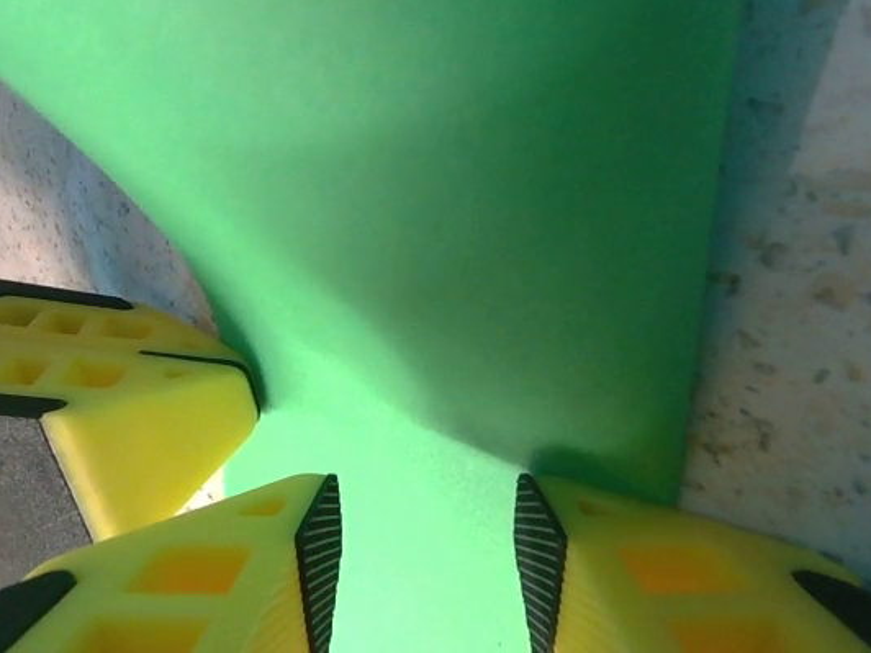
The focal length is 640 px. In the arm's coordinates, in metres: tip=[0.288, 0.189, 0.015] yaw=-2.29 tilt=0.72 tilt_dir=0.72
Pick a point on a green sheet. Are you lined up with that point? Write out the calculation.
Green sheet: pixel (415, 113)
Spot straight below the gripper: (468, 472)
Error right in the image ≈ -0.006 m
Error up in the image ≈ 0.054 m
Image right, in the arm's axes = (cos(yaw), sin(yaw)) = (cos(-2.29), sin(-2.29)) = (-0.659, -0.752)
Image up, in the arm's axes = (-sin(yaw), cos(yaw)) = (0.752, -0.659)
Move = error right × image right + error up × image up = -0.006 × (-0.659, -0.752) + 0.054 × (0.752, -0.659) = (0.045, -0.031) m
Goal = tip + move = (0.288, 0.189) + (0.045, -0.031) = (0.333, 0.158) m
Distance to move = √(0.045² + (-0.031)²) = 0.055 m
Lined up (within 0.02 m)? 0.055 ≥ 0.02, so no
